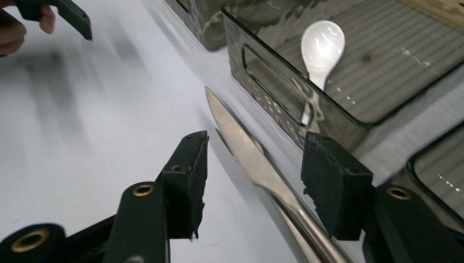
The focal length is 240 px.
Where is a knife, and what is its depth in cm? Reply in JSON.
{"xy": [259, 171], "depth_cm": 18.6}
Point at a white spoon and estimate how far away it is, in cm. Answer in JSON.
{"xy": [323, 41], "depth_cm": 24.5}
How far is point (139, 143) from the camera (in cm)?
22.4
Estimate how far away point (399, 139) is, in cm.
20.1
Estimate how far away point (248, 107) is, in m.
0.232
